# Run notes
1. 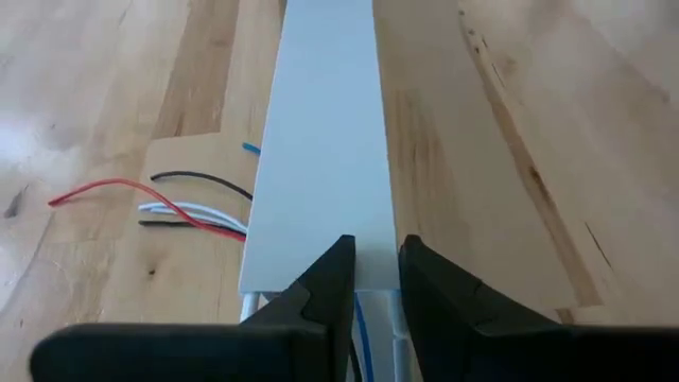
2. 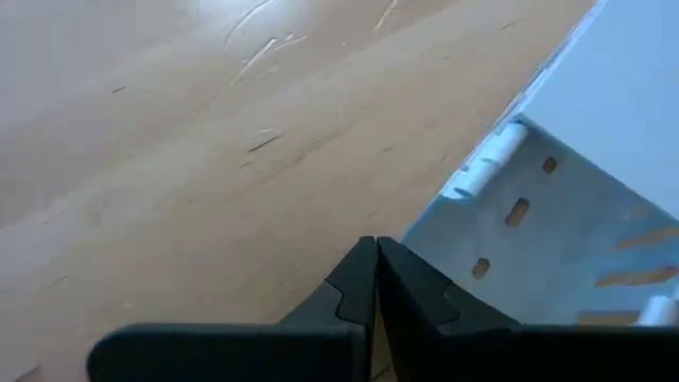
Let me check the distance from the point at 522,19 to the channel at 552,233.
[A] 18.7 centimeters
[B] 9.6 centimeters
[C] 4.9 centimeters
[B] 9.6 centimeters
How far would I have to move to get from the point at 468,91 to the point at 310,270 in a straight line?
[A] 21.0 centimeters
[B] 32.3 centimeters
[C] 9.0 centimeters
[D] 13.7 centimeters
[C] 9.0 centimeters
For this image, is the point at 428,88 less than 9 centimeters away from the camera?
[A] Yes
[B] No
[B] No
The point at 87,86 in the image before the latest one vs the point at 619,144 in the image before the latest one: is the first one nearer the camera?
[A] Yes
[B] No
[B] No
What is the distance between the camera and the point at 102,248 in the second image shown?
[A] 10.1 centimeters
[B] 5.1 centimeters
[A] 10.1 centimeters
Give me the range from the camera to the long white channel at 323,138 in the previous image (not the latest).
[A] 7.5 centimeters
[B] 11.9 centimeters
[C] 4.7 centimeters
[B] 11.9 centimeters
